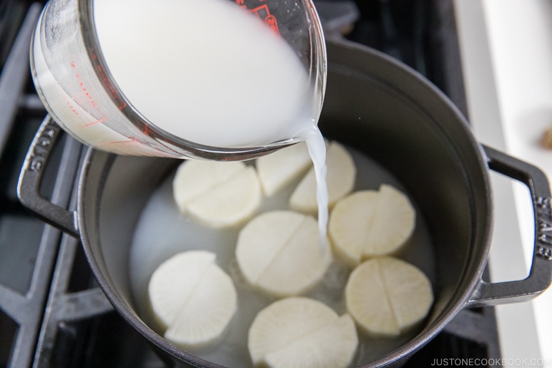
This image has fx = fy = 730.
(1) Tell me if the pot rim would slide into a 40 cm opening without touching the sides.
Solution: Yep.
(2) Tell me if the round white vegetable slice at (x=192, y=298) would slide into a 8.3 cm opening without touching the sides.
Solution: Yep.
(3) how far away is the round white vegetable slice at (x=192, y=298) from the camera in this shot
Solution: Maybe 50.2 cm.
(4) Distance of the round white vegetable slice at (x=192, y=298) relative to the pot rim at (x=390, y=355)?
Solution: 15.5 cm or so.
